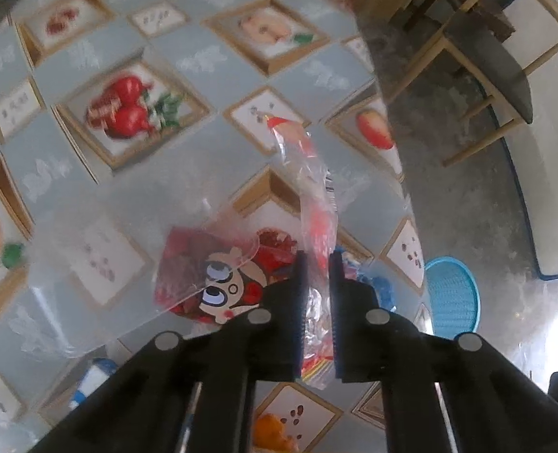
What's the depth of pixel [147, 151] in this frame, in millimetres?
Around 250 millimetres.
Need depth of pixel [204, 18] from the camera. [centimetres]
30.7 centimetres, roughly.
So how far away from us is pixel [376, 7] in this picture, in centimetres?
It's roughly 107.1 centimetres from the lens.
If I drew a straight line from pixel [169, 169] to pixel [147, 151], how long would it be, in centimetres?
That's roughly 2.9 centimetres.
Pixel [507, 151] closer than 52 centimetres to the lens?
no
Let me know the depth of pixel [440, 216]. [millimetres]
Roughly 932 millimetres.
